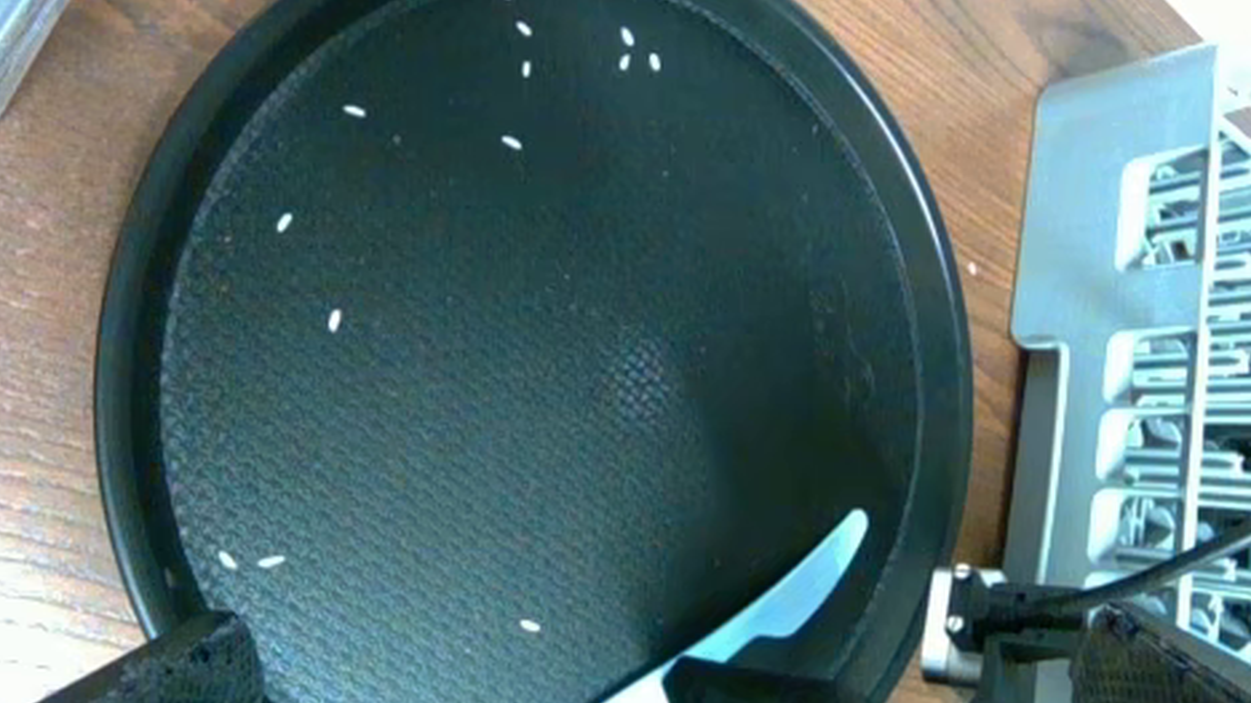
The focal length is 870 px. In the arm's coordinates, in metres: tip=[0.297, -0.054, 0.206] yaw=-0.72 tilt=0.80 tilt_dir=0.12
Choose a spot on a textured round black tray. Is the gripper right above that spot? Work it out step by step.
Textured round black tray: pixel (535, 354)
Spot straight below the gripper: (278, 510)
Gap right in the picture ≈ 0.085 m
Gap up in the picture ≈ 0.055 m
Picture right, in the arm's axes = (cos(yaw), sin(yaw)) = (cos(-0.72), sin(-0.72)) = (0.752, -0.659)
Picture up, in the arm's axes = (-sin(yaw), cos(yaw)) = (0.659, 0.752)
Move = gap right * picture right + gap up * picture up = 0.085 * (0.752, -0.659) + 0.055 * (0.659, 0.752) = (0.100, -0.015) m
Goal = tip + move = (0.297, -0.054) + (0.100, -0.015) = (0.397, -0.069) m
Length of the move = sqrt(0.100^2 + (-0.015)^2) = 0.101 m
Lined up (within 0.02 m)? 0.101 >= 0.02, so no
